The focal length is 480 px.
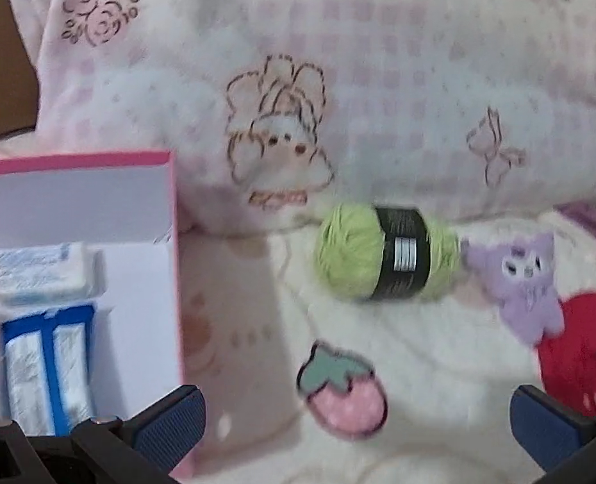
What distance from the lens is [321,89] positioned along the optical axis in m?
0.387

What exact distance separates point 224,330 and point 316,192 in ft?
0.459

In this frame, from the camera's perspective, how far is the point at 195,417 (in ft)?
0.417

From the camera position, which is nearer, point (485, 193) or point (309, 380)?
point (309, 380)

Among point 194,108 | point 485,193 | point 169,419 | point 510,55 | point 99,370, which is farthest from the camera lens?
point 485,193

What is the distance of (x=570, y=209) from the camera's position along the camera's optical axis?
491 mm

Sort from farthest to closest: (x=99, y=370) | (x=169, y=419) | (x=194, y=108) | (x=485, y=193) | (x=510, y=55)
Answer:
1. (x=485, y=193)
2. (x=510, y=55)
3. (x=194, y=108)
4. (x=99, y=370)
5. (x=169, y=419)

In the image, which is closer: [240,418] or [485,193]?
[240,418]

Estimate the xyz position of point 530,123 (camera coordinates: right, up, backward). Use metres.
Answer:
(0.225, 0.121, -0.422)

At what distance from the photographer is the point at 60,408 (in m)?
0.288

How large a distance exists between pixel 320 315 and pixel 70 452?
1.029 feet

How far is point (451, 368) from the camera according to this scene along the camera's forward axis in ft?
1.244

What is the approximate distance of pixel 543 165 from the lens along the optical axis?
1.452ft

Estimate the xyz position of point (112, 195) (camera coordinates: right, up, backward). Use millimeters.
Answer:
(-141, 36, -344)

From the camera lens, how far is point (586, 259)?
47.9cm

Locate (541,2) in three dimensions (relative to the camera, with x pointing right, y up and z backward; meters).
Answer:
(0.224, 0.237, -0.375)

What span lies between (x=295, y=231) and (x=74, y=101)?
0.733 ft

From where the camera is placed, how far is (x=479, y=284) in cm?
43.6

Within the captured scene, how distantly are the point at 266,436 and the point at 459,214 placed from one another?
28.6 centimetres

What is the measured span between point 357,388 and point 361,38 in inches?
11.20

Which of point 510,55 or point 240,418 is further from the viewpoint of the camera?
point 510,55

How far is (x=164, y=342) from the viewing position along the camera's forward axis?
0.355 metres

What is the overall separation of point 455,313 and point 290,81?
0.249 meters
